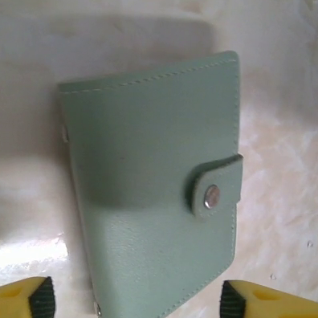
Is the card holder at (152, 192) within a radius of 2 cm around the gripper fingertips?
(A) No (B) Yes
A
